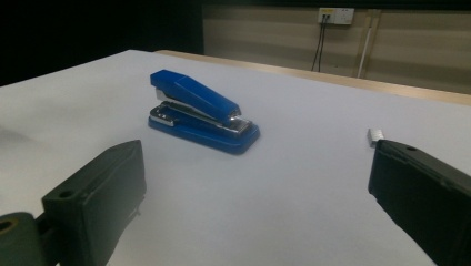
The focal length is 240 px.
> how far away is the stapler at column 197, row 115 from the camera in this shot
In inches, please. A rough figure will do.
Estimated at 10in.
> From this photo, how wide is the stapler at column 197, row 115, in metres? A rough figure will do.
Roughly 0.06m.
